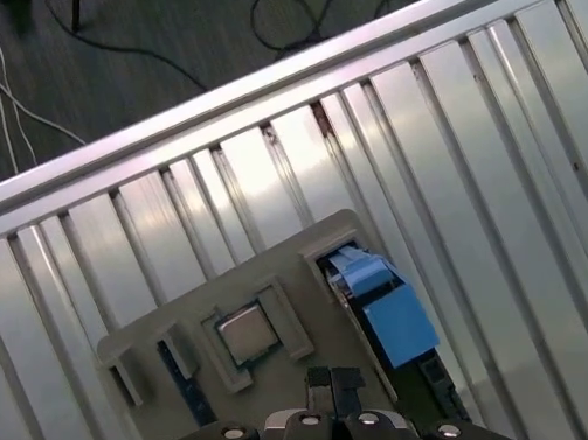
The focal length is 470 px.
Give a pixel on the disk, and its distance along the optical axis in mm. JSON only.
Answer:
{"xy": [385, 302], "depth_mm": 178}

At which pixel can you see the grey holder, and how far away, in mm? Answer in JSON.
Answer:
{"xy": [279, 263], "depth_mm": 328}

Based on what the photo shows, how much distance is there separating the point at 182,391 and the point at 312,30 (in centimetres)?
107.0

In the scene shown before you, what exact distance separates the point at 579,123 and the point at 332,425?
32.7 centimetres

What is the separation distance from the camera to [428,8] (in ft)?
1.101

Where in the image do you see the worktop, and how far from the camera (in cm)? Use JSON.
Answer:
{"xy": [537, 158], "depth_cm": 33.9}

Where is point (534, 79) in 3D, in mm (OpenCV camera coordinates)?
(181, -105, 341)

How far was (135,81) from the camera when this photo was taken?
1179 mm

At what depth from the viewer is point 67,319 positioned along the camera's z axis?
33.7 centimetres

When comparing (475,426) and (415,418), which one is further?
(415,418)

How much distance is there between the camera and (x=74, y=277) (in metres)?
0.337

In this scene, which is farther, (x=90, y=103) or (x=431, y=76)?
(x=90, y=103)

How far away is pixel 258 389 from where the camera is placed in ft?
1.071

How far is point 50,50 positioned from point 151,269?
1.094 meters

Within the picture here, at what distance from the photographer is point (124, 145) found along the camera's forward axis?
1.102 feet

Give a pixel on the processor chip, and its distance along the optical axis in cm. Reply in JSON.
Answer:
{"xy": [242, 334], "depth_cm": 31.8}

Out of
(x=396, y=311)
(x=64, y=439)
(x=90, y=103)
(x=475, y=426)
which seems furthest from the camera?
(x=90, y=103)

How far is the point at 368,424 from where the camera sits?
11.4 cm

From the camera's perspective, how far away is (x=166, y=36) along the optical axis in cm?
117.8

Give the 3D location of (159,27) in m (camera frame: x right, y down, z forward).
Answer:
(-0.344, -0.494, 1.178)

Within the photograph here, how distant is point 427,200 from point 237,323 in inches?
6.35
